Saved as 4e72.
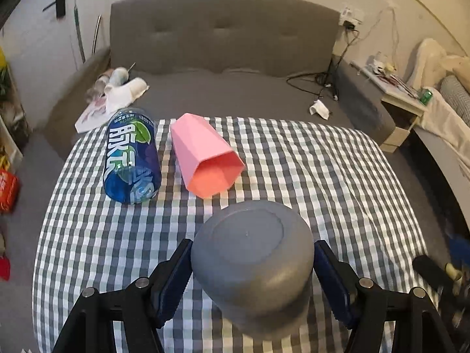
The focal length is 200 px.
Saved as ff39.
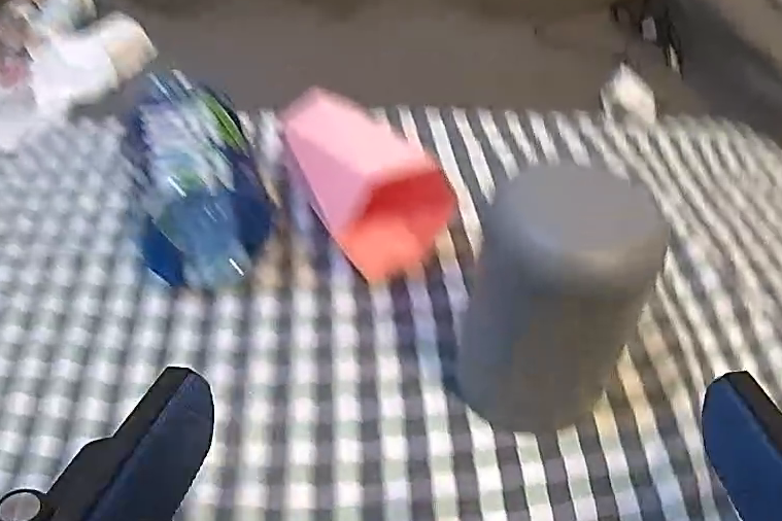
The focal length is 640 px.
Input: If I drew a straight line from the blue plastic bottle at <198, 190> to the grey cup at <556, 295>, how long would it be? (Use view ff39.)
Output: The grey cup at <556, 295> lies at a distance from the blue plastic bottle at <198, 190> of about 6 inches.
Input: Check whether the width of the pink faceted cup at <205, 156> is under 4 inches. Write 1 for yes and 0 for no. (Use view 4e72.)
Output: 1
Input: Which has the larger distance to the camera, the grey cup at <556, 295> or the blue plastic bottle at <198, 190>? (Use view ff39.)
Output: Between the grey cup at <556, 295> and the blue plastic bottle at <198, 190>, the object deeper in the scene is the blue plastic bottle.
